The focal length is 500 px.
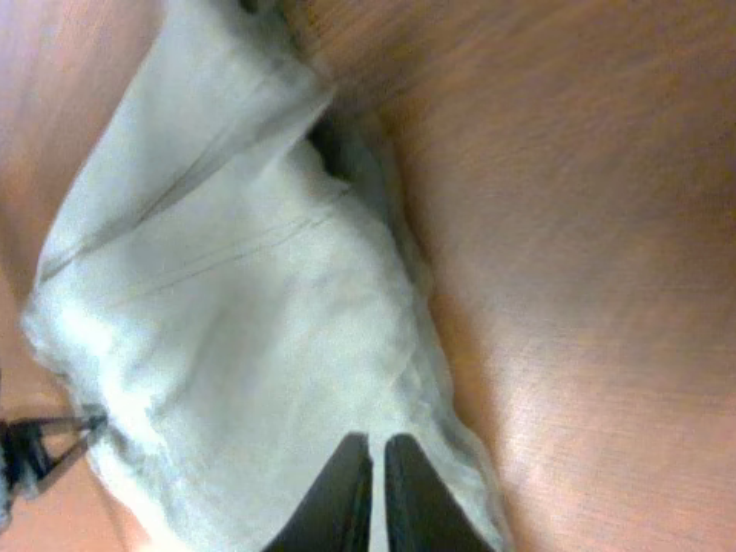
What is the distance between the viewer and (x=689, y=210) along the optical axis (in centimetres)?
8.9

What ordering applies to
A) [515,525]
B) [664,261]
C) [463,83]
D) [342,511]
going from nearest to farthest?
[342,511]
[664,261]
[463,83]
[515,525]

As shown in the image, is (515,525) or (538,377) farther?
(515,525)

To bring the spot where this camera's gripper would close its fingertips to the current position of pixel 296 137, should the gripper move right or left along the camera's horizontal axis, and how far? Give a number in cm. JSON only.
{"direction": "left", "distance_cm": 2.4}

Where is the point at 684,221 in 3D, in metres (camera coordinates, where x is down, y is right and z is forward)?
(-0.010, 0.059, 0.091)

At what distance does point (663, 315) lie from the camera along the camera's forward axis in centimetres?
9.8

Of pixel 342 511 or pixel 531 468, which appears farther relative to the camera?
pixel 531 468

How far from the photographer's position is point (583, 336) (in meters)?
0.113

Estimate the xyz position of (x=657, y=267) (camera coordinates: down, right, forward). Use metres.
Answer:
(-0.002, 0.057, 0.097)

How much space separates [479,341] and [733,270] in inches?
2.50

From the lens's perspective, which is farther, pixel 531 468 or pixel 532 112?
pixel 531 468

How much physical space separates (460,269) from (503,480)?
0.065m

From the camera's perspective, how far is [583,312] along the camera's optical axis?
111 millimetres

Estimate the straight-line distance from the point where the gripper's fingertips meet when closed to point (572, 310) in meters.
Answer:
0.056

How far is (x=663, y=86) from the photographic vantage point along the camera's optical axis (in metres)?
0.087

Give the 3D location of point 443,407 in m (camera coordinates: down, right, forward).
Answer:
(0.040, 0.023, 0.152)

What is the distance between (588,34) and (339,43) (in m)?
0.073

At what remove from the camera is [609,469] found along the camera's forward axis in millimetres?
118

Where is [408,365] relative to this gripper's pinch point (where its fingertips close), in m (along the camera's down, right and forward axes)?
(-0.007, 0.011, 0.058)

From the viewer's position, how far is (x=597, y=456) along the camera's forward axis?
0.119 meters

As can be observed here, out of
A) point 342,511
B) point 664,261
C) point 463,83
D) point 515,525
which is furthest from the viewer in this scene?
point 515,525

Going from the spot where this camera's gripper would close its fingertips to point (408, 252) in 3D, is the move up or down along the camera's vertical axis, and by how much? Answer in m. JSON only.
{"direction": "up", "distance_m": 0.041}

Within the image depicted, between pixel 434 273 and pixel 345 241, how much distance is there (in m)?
0.030

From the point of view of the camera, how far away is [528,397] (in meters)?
0.130

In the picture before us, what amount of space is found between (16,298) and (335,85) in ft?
3.327

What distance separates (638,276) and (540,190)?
27 millimetres

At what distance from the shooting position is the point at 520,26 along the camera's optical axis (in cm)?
10.3
